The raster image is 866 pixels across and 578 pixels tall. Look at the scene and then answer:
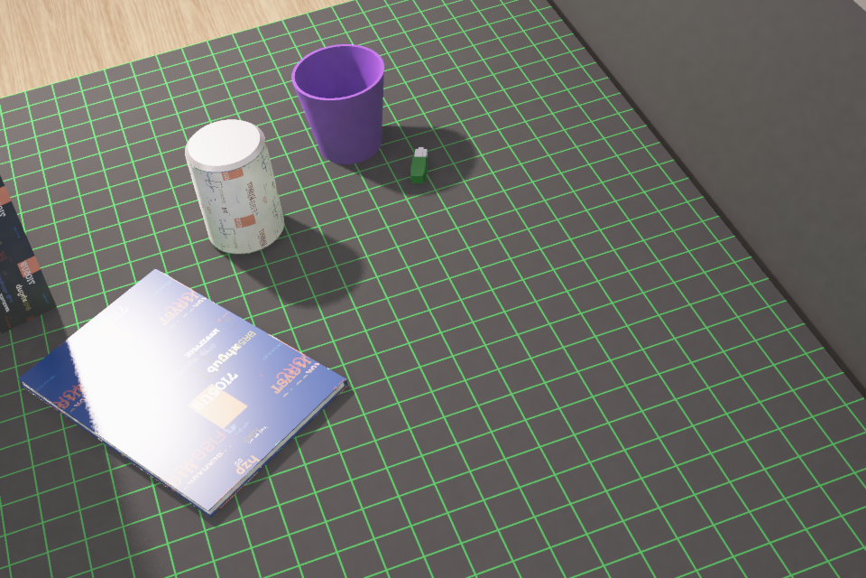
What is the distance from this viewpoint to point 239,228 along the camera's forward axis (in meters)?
1.212

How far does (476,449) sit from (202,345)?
10.60 inches

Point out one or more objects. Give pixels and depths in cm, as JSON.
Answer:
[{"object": "book", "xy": [184, 389], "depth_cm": 111.4}, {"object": "can", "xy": [235, 186], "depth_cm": 117.7}]

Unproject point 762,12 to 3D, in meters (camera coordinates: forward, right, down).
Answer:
(1.048, 0.265, -0.222)

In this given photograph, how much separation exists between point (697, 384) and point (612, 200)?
239mm

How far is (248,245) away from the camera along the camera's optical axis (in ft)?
4.028

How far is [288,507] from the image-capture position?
40.53 inches

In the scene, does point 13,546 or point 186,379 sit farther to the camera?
point 186,379

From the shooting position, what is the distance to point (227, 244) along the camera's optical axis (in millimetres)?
1229

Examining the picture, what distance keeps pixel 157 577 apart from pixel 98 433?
0.500ft

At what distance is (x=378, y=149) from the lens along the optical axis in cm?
133.1

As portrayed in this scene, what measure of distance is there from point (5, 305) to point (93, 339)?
8.9 centimetres

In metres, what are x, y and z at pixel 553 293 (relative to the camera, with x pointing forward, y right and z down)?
(1.167, 0.108, 0.004)

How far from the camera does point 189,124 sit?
1.393 m

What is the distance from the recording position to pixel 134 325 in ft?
3.850

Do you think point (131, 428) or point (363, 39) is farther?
point (363, 39)

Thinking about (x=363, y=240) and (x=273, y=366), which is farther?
(x=363, y=240)

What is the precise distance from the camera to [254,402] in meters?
1.096
